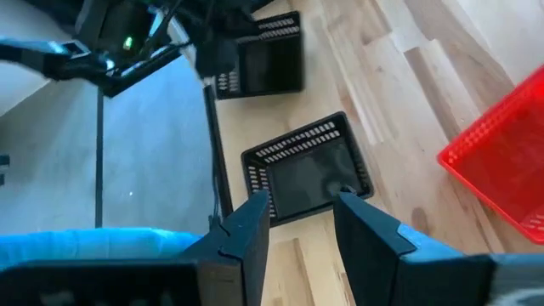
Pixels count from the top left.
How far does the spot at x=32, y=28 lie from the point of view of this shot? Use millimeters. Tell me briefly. Depth: 2274 mm.
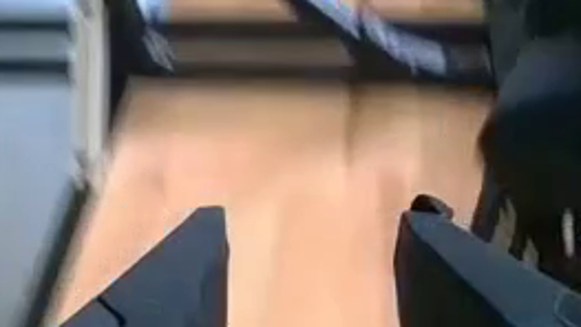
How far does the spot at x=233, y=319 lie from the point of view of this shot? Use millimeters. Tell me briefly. Depth: 468 mm.
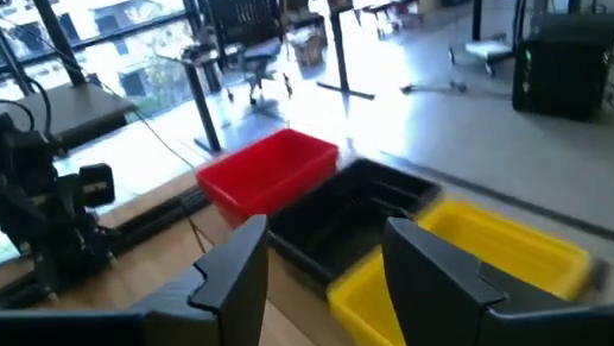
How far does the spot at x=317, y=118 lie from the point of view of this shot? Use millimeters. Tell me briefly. Depth: 3266 mm.
